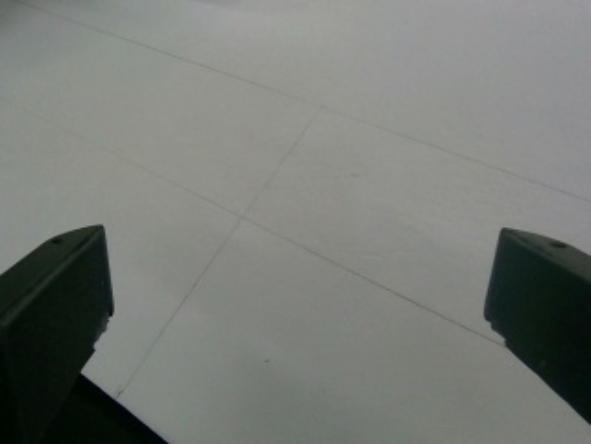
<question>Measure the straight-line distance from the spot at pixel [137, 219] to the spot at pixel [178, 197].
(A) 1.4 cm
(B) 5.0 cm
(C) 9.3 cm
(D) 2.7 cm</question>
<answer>(D) 2.7 cm</answer>
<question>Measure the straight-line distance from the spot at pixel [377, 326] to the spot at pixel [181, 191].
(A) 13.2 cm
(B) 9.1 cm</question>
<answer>(A) 13.2 cm</answer>
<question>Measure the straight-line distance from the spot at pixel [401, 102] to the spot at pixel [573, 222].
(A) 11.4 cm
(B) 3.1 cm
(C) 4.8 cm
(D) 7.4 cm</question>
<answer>(A) 11.4 cm</answer>
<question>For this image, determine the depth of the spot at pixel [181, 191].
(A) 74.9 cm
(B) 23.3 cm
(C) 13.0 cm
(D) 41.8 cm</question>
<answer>(B) 23.3 cm</answer>
